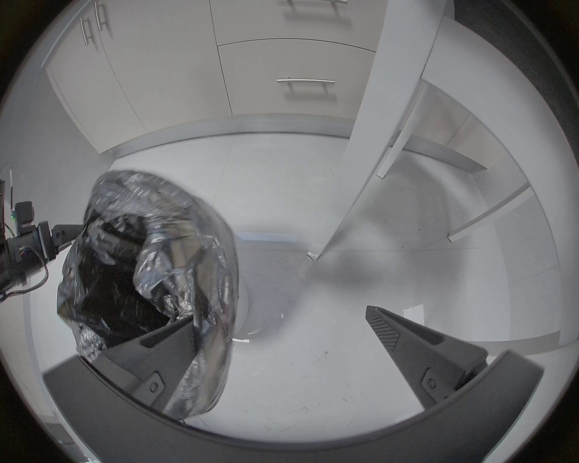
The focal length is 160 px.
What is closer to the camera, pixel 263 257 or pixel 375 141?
pixel 375 141

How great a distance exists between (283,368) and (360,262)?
300mm

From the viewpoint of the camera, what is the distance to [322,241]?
0.261 meters

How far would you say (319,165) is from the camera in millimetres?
479

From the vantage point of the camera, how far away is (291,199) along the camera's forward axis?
0.424 metres

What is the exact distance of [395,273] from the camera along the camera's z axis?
34.7 centimetres

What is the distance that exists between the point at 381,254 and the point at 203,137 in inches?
30.31

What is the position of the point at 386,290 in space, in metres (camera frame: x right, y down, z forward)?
(0.237, 0.143, 0.331)

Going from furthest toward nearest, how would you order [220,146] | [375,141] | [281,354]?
[220,146], [281,354], [375,141]

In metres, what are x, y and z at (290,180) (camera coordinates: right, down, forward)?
(0.003, -0.153, 0.450)

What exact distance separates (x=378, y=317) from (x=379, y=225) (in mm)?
381

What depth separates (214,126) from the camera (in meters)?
0.500

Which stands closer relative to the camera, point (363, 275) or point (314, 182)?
point (363, 275)

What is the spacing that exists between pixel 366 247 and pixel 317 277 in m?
0.150

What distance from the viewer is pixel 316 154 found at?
500 millimetres

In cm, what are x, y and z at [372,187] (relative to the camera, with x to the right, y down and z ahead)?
(26.4, -14.3, 45.3)

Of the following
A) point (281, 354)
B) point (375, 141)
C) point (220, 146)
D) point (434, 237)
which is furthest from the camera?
point (220, 146)

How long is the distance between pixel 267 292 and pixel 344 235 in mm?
231

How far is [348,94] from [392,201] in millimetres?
352

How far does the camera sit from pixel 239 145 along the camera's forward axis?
514 mm

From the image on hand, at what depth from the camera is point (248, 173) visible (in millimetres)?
458

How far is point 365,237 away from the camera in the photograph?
1.263 feet

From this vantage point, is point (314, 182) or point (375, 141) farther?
point (314, 182)
